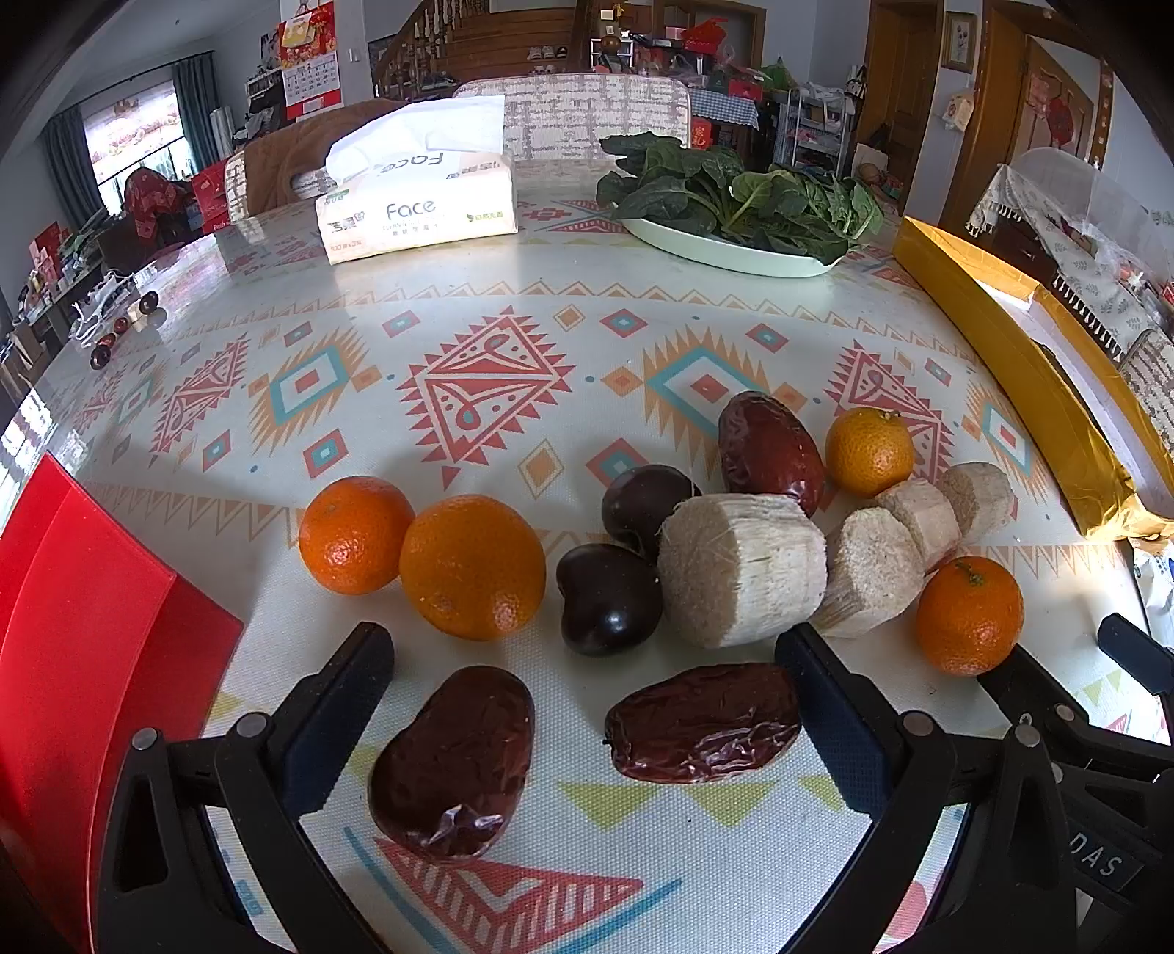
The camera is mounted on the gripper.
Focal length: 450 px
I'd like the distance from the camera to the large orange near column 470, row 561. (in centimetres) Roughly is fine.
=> 9
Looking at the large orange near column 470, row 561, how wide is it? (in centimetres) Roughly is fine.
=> 3
